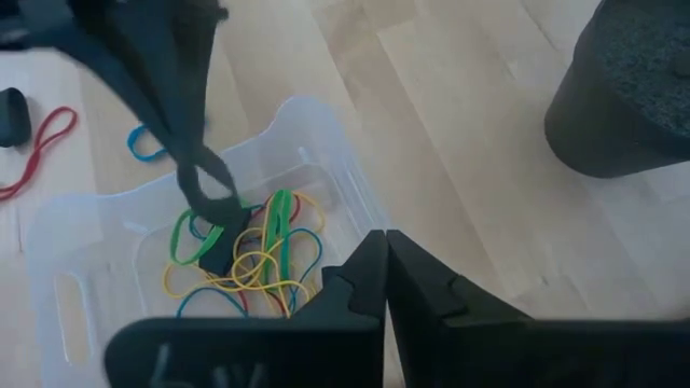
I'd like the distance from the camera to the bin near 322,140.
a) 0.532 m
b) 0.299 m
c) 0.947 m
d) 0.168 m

b) 0.299 m

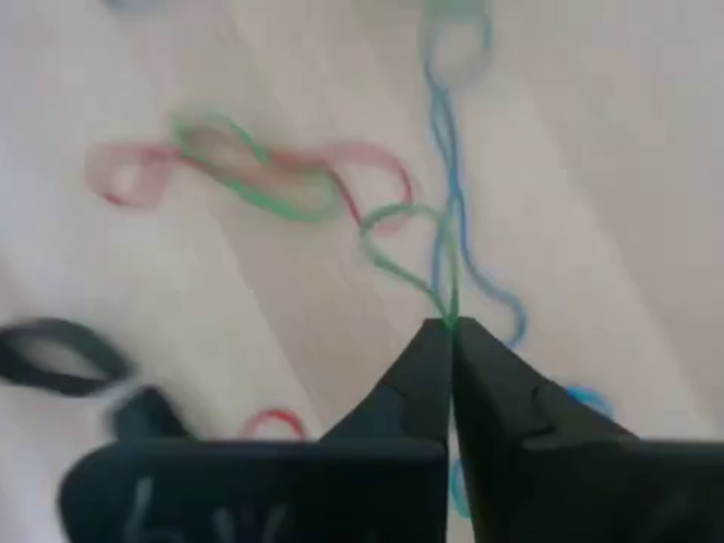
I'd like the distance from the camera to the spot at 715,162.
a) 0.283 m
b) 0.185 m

b) 0.185 m

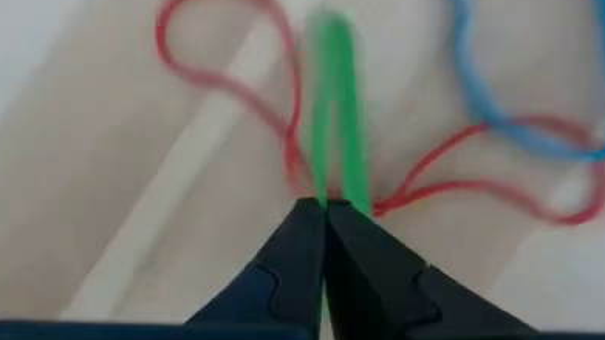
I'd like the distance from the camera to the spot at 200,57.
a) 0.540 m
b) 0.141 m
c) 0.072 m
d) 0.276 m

b) 0.141 m

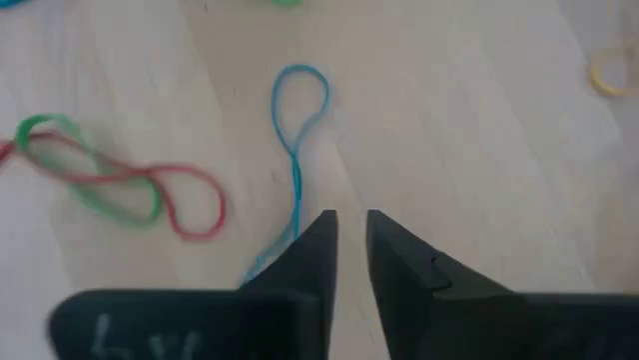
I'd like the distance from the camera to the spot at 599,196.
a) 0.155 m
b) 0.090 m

a) 0.155 m

